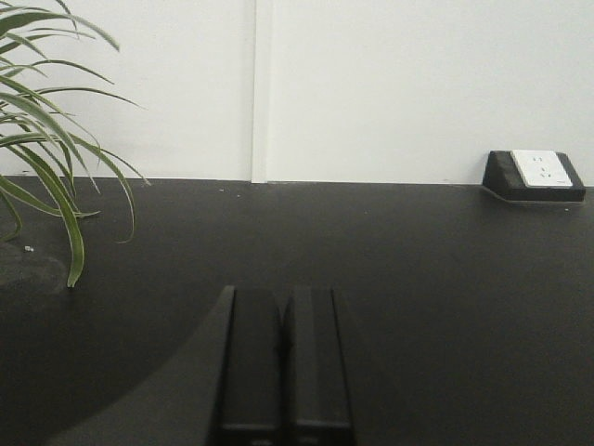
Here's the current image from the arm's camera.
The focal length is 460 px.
Operator: Compute the depth of point <97, 337> in camera coordinates. Tell me briefly.
Robot: The distance from the camera to point <97, 337> is 0.395m.
Operator: Out of point <161, 219> and point <469, 382>, which is closer in? Tell me briefly.
Robot: From the camera's viewpoint, the closer of point <161, 219> and point <469, 382> is point <469, 382>.
Operator: How far from the camera would you say point <380, 22> is? Tell me briefly.
Robot: Point <380, 22> lies at roughly 0.772m from the camera.
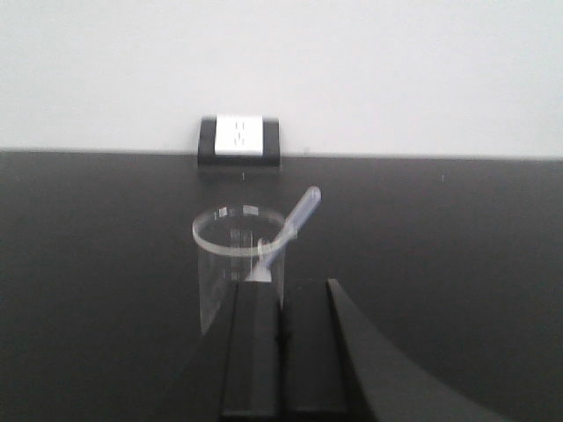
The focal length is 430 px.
Operator: Compute the depth of point <45, 379> in camera coordinates. Tell me briefly.
Robot: The distance from the camera to point <45, 379> is 0.328m.
Operator: Out of point <555, 214> and point <494, 130>, which is closer in? Tell me briefly.
Robot: From the camera's viewpoint, the closer of point <555, 214> and point <494, 130> is point <555, 214>.
Operator: How far from the camera would you say point <236, 157> is? Tell me briefly.
Robot: Point <236, 157> lies at roughly 0.778m from the camera.
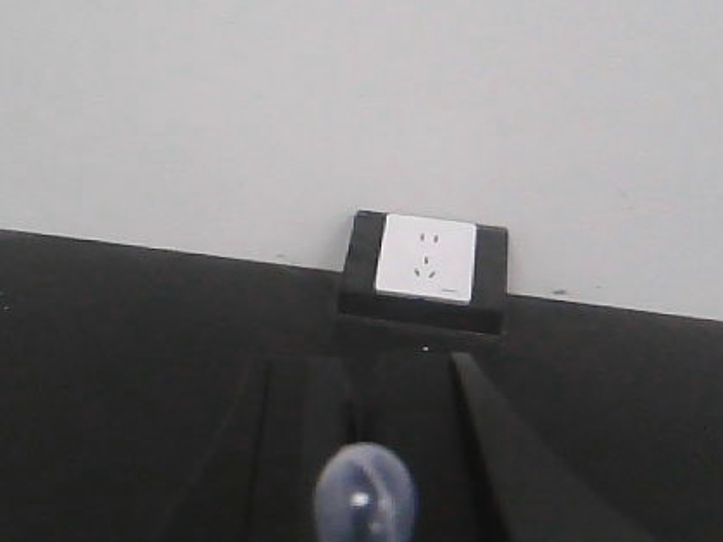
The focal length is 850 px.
Operator: Compute the depth of point <106, 157> in camera coordinates. Tell me briefly.
Robot: The distance from the camera to point <106, 157> is 0.838m.
Operator: Out of point <521, 482> and point <596, 470>, which is closer in? Tell me briefly.
Robot: From the camera's viewpoint, the closer of point <521, 482> and point <596, 470> is point <521, 482>.
Operator: How far from the camera would you say point <118, 435> is? Tell me briefly.
Robot: Point <118, 435> lies at roughly 0.595m from the camera.
